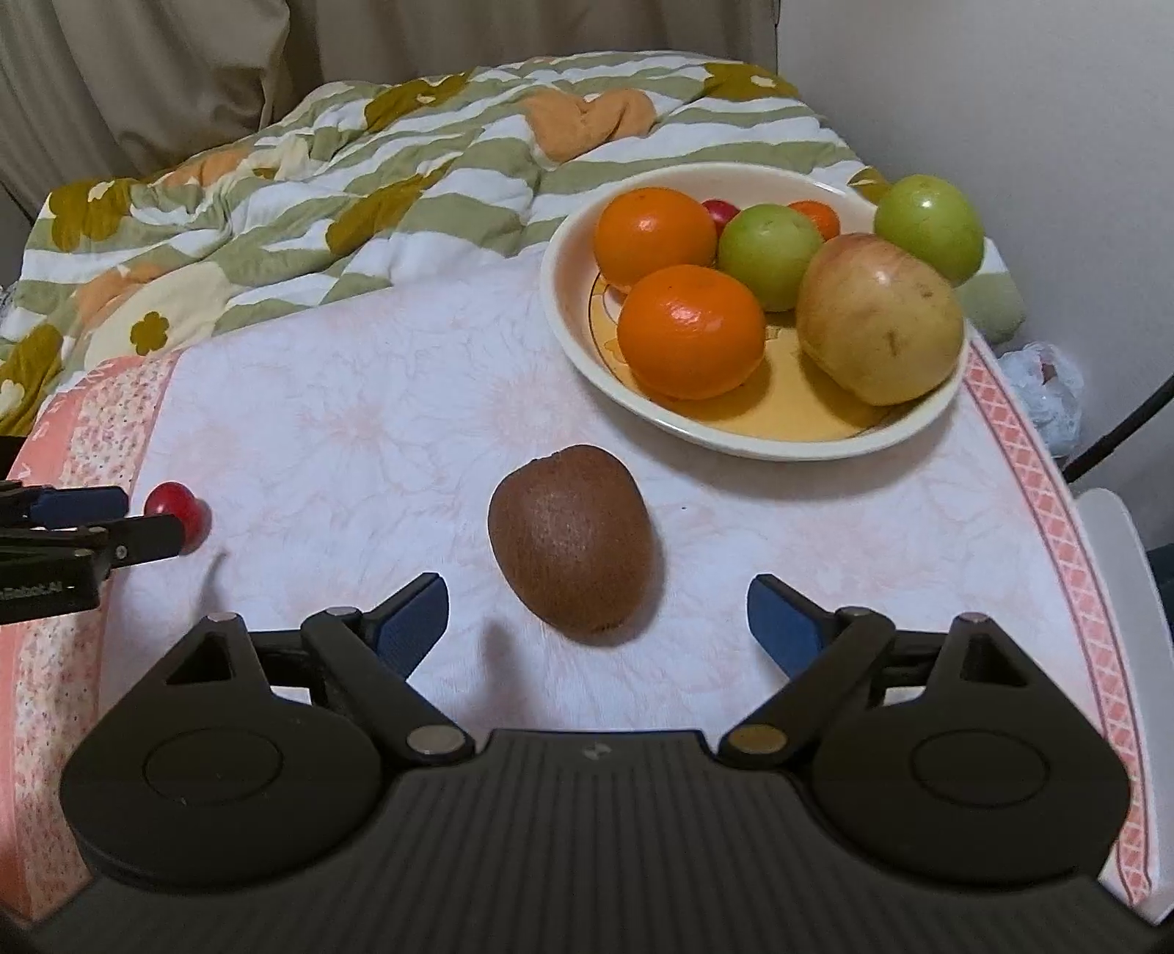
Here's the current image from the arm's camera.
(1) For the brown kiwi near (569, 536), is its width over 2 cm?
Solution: yes
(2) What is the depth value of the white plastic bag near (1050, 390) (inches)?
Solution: around 20.8 in
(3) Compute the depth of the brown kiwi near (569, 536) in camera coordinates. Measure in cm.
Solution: around 16.7 cm
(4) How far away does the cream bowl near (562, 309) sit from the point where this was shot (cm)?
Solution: around 23.2 cm
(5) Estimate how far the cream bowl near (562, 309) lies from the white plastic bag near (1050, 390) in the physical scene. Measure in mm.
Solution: around 678 mm
